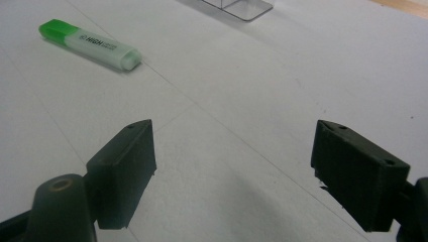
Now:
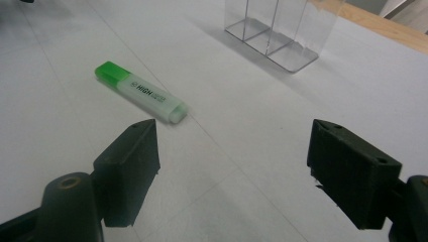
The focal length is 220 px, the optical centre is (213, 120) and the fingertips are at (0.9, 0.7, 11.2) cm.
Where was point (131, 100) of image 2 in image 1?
[82, 55]
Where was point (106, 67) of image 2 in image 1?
[52, 24]
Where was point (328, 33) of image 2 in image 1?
out of view
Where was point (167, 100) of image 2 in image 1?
[118, 47]
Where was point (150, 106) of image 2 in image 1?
[101, 55]
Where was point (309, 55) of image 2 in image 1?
[263, 6]
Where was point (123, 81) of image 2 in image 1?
[71, 35]
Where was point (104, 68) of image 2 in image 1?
[49, 25]
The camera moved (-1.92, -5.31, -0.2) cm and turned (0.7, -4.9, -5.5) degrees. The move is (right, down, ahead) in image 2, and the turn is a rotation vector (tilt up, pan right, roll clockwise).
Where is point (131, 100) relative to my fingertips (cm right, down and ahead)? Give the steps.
In image 1: (82, 55)
Lens distortion: small
Corrected for the turn = (82, 55) rotated by (-0.7, 4.9, 5.5) degrees = (113, 50)
Shift in y = 50 - 100 = -50 px
Pixels from centre = 50 - 120 = -70 px
Depth = (focal length * move down - pixels from centre * move ahead) / shift = (220 * (-5.31) - (-70) * (-0.2)) / (-50) = (-1168.2 - 14) / (-50) = -1182.2 / (-50) = 23.6 cm
Right of the camera = (x - centre x) * depth / focal length = (131 - 213) * 23.6 / 220 = -8.8 cm
Down from the camera = (y - centre y) * depth / focal length = (100 - 120) * 23.6 / 220 = -2.1 cm
From the fingertips = (right, down, depth) - fingertips = (-8.8, -2.1, 23.6) - (0.9, 0.7, 11.2) = (-9.7, -2.8, 12.4) cm
Would the fingertips close on that exact spot? no
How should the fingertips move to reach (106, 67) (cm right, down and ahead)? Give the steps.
In image 1: (52, 24)
Lens distortion: small
Corrected for the turn = (52, 24) rotated by (-0.7, 4.9, 5.5) degrees = (89, 19)
Shift in y = 19 - 67 = -48 px
Pixels from centre = 19 - 120 = -101 px
Depth = (focal length * move down - pixels from centre * move ahead) / shift = (220 * (-5.31) - (-101) * (-0.2)) / (-48) = (-1168.2 - 20.2) / (-48) = -1188.4 / (-48) = 24.8 cm
Right of the camera: about -12.2 cm
Down from the camera: about -6.1 cm
From the fingertips = (right, down, depth) - fingertips = (-12.2, -6.1, 24.8) - (0.9, 0.7, 11.2) = (-13.1, -6.8, 13.6) cm
Would the fingertips close on that exact spot? no
